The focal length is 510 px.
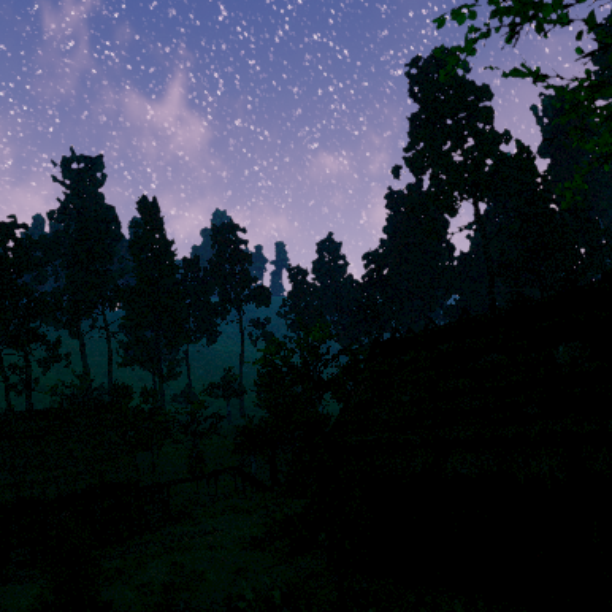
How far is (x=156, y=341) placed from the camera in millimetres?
70417

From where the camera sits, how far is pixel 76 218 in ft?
235

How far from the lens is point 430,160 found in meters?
75.2

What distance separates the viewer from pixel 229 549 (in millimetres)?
23399

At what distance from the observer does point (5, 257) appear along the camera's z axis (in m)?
60.4

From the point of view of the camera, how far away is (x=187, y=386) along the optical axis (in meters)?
76.9
